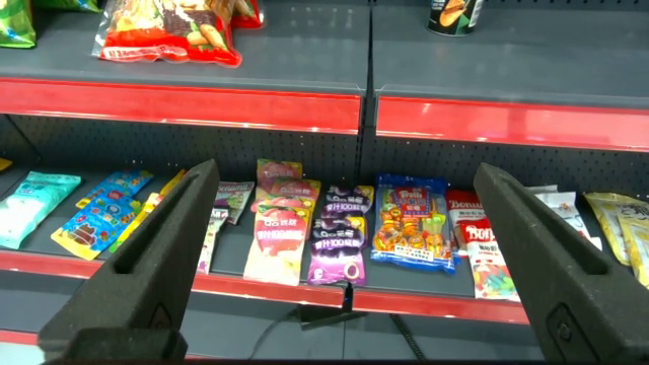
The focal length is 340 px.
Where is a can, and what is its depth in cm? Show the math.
Location: (447, 20)
Endpoints: (429, 17), (478, 17)
Span in the image = 478 - 429 = 49 px
Physical span ≈ 6.1 cm
Distance from the camera = focal length * physical span / span in the image = 340 * 6.1 / 49 = 42.3 cm
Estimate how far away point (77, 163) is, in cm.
86.4
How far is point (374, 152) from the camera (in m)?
0.764
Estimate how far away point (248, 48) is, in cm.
42.4
